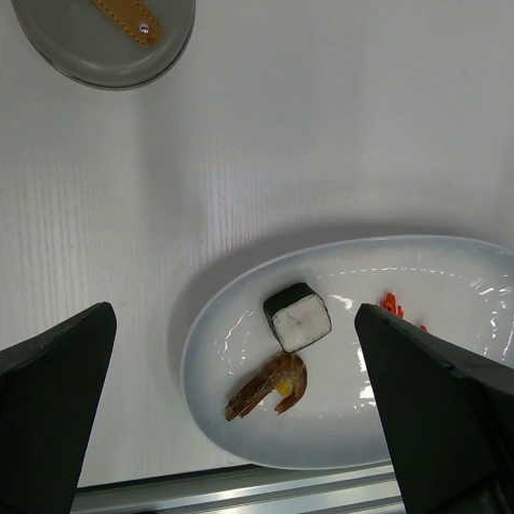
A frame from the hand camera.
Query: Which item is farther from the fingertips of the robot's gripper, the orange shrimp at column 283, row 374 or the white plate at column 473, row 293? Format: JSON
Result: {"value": "white plate"}
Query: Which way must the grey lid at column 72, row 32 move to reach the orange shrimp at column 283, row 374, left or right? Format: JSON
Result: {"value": "right"}
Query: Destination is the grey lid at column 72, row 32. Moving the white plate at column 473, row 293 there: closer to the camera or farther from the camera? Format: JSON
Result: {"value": "closer"}
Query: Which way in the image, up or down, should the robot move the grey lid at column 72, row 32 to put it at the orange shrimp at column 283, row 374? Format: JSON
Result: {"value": "down"}
